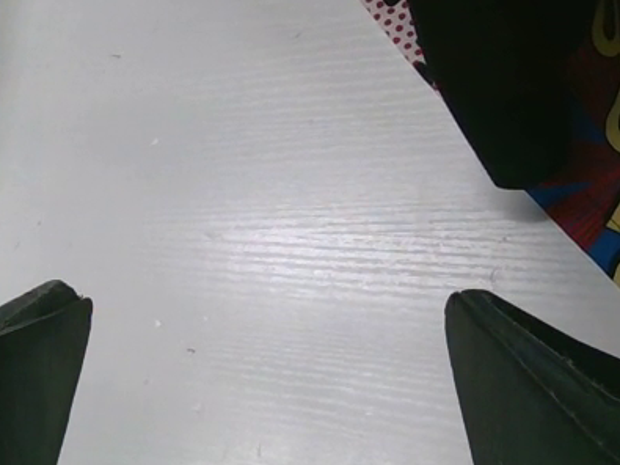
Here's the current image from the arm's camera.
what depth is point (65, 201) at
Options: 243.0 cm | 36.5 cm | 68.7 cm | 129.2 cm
36.5 cm

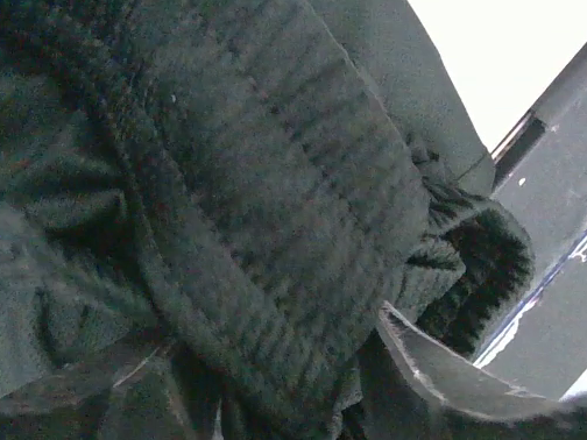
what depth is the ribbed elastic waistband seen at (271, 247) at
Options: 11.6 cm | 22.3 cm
11.6 cm

